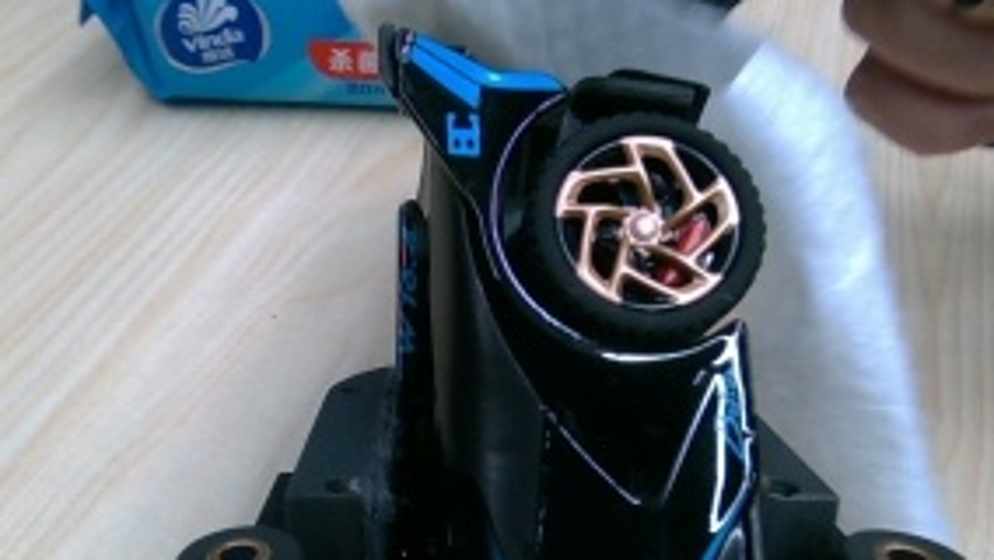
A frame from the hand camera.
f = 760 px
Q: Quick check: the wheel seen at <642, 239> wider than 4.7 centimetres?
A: No.
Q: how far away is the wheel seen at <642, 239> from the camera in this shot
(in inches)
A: About 2.9 inches.
